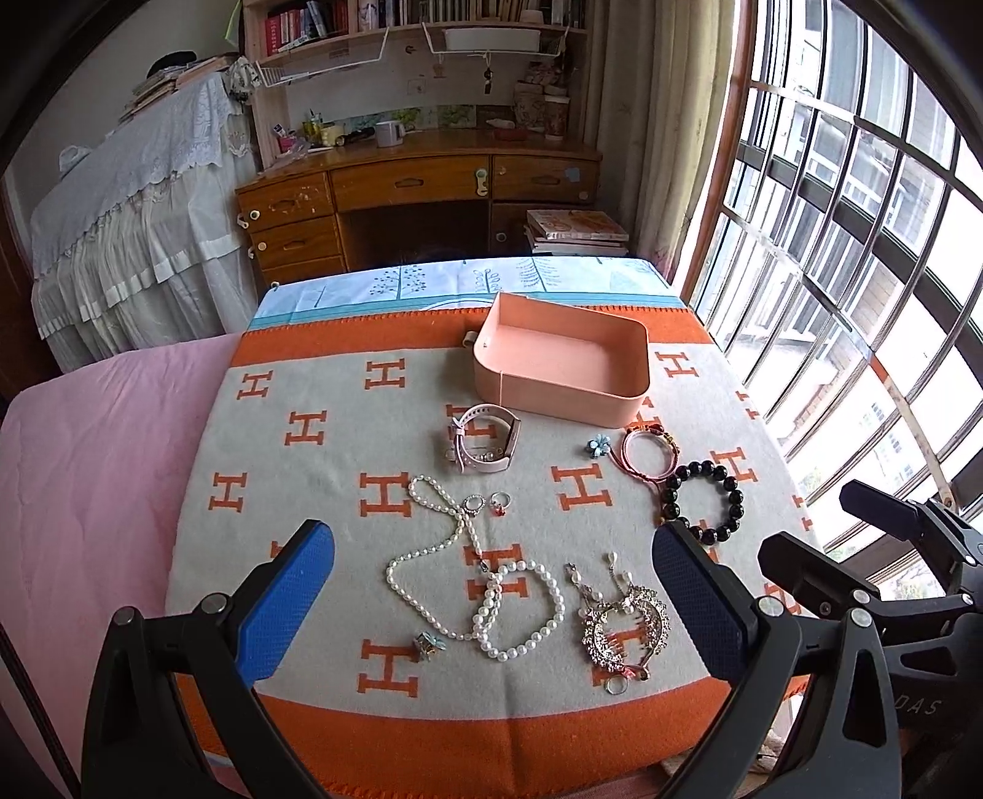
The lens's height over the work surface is twelve inches.
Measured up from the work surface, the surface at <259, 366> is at zero inches.
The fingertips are seven inches off the work surface.
